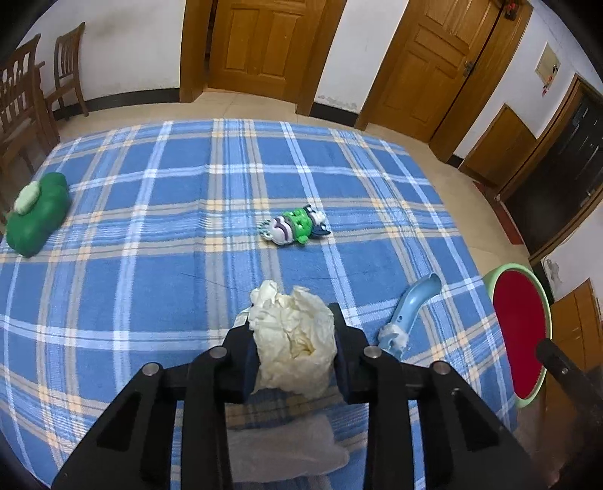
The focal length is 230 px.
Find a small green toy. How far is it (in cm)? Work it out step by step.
Pixel: (298, 225)
Edges: (263, 237), (325, 217)
Apparent size = √((325 − 263)² + (237 − 217)²) = 65 px
Real size ≈ 5.0 cm
Distance = focal length × real size / apparent size = 230 × 5.0 / 65 = 17.7 cm
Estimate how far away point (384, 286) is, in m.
0.171
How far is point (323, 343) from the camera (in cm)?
8.8
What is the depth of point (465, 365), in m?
0.144
